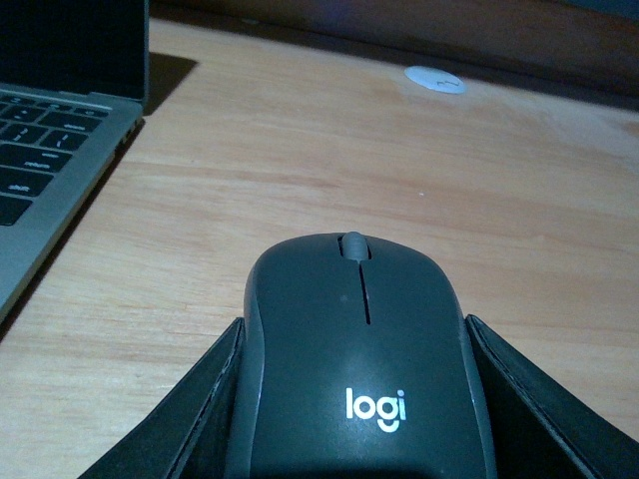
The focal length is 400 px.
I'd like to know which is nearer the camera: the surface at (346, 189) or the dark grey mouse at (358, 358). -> the dark grey mouse at (358, 358)
